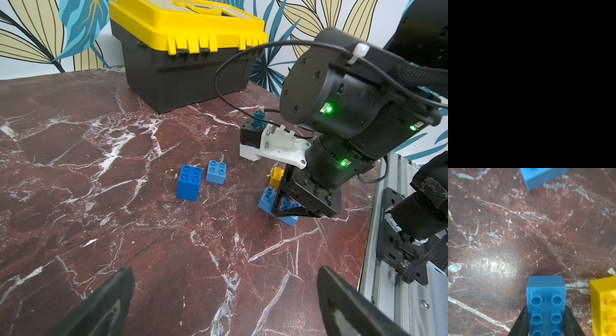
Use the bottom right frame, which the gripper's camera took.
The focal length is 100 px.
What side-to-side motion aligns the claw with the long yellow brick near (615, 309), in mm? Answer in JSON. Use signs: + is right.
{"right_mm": 60}
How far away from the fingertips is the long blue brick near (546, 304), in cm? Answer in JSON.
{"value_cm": 1.9}
